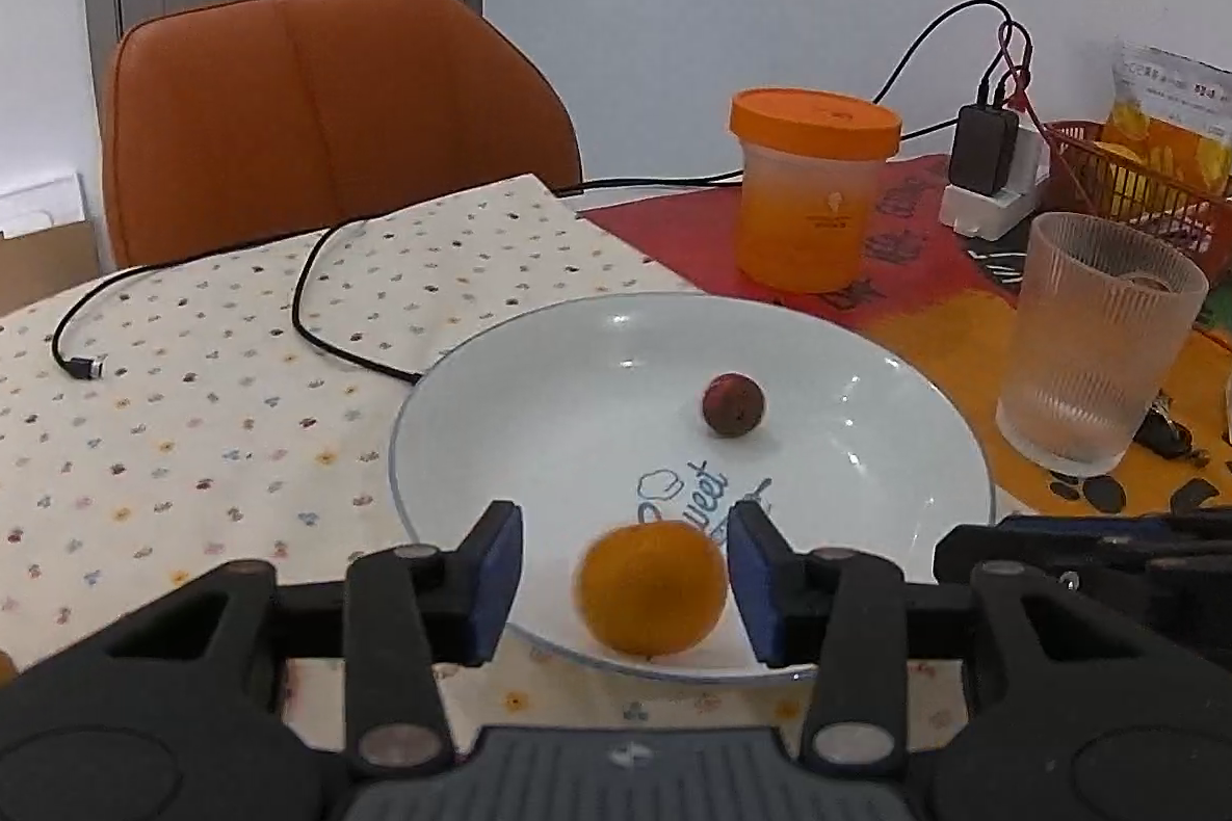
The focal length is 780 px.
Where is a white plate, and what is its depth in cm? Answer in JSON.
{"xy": [570, 413], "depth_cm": 31.2}
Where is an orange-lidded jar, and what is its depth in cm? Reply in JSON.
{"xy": [818, 150], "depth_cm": 40.6}
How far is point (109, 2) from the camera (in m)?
1.170
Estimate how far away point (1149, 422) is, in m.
0.329
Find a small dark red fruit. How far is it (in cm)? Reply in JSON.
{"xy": [731, 403], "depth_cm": 30.3}
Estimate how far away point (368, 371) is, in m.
0.348
